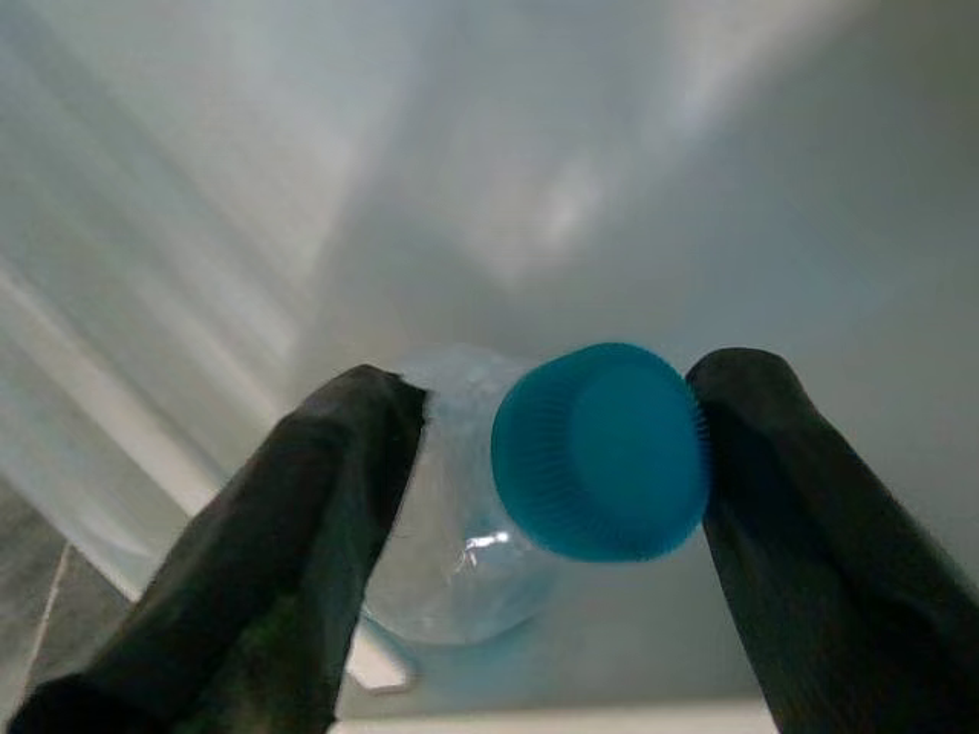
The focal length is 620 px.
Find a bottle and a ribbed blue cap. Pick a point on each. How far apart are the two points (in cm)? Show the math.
Bottle: pixel (572, 457), depth: about 7.7 cm
Ribbed blue cap: pixel (600, 436), depth: about 7.8 cm
Difference across the image: about 0.4 cm
Depth difference = 7.8 - 7.7 = 0.1 cm
Straight-line distance = sqrt(difference across the image^2 + depth difference^2) = sqrt(0.4^2 + 0.1^2) = 0.4 cm
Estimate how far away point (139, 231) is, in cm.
21.3
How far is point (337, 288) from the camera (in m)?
0.200
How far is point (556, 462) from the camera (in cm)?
7.7
